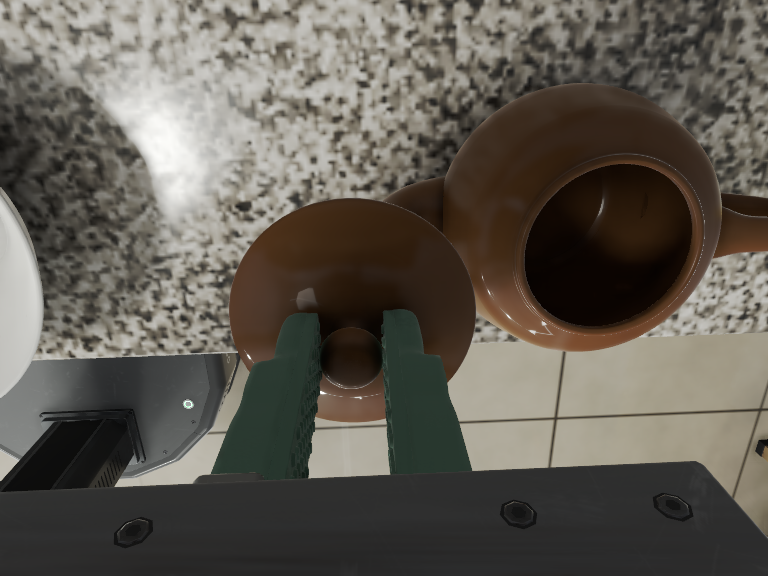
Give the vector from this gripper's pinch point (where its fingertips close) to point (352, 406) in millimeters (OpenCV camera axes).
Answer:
(-1, 26, 20)

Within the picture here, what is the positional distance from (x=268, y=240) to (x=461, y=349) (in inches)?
3.01

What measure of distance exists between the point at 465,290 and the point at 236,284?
7.7 centimetres

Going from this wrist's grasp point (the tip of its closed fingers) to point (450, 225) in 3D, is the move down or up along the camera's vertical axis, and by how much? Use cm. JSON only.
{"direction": "up", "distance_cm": 4.8}

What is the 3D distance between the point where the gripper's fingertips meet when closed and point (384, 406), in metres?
0.036

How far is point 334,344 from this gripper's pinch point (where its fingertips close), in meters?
0.016

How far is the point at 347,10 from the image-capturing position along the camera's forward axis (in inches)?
11.46

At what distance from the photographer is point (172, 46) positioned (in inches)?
11.60

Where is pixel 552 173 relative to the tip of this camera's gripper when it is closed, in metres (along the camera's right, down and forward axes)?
(0.083, -0.066, 0.056)

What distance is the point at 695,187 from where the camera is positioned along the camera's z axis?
22.4cm

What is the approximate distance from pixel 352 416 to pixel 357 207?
3.09 inches

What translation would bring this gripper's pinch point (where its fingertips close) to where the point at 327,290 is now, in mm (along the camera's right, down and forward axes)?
(-8, -16, -3)

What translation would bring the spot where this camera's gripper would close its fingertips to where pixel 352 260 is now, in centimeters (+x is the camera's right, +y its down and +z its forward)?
(0.0, -2.5, -0.4)

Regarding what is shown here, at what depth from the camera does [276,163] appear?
322mm

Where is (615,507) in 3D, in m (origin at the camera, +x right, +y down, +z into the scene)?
(0.031, 0.029, 0.068)

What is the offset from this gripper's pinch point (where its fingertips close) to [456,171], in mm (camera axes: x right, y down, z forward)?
(47, -76, 97)

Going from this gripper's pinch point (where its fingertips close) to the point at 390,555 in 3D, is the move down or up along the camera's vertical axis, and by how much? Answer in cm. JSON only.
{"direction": "down", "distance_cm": 1.6}

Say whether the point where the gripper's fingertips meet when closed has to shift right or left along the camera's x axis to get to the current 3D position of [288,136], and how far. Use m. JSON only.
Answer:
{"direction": "left", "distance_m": 0.049}

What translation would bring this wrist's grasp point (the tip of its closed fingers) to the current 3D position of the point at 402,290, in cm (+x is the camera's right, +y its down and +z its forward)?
(1.6, -1.6, -0.1)

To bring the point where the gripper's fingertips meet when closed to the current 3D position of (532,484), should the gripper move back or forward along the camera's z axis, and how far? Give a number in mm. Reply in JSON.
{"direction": "back", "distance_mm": 91}
